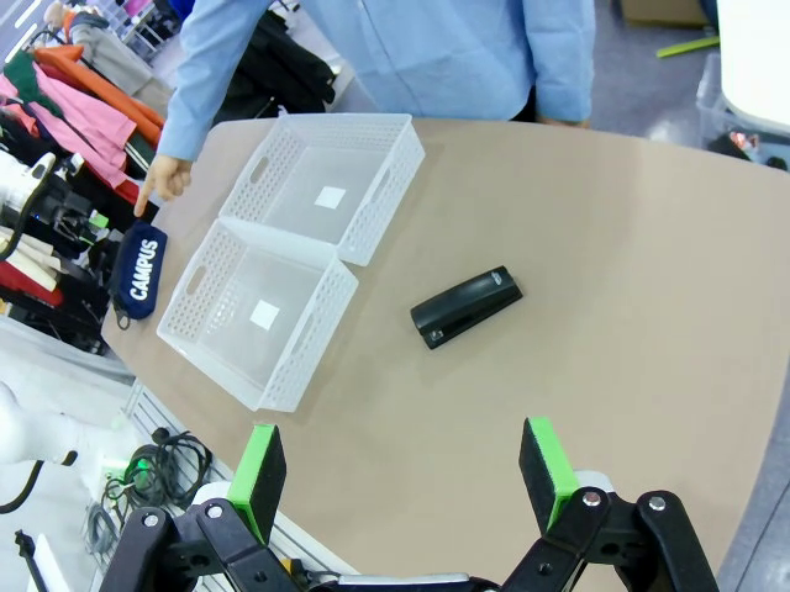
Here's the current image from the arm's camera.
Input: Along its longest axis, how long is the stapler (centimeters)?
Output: 11.3 cm.
